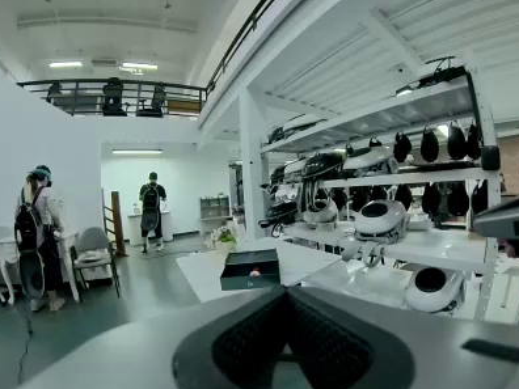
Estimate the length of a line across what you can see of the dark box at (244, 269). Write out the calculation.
Actual span ~ 25.3 cm
Endpoints: (222, 272), (278, 267)
Span in the image = sqrt((278 - 222)**2 + (272 - 267)**2) = 56 px
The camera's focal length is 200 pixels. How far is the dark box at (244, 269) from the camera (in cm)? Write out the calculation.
Distance = focal length * actual span / span in the image = 200 * 25.3 / 56 = 90.4 cm
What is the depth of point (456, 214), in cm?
116.6
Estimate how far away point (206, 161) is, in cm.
543.6
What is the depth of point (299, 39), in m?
1.46
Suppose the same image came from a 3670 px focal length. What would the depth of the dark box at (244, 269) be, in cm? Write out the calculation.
Distance = focal length * actual span / span in the image = 3670 * 25.3 / 56 = 1658.1 cm
